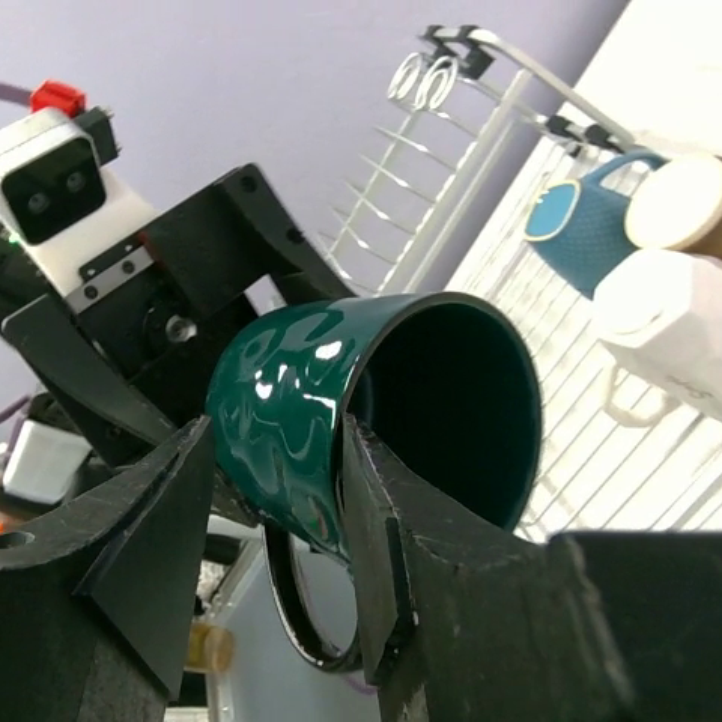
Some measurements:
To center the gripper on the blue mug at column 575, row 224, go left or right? right
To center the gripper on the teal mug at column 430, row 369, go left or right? right
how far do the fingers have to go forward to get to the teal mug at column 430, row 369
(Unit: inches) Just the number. 2
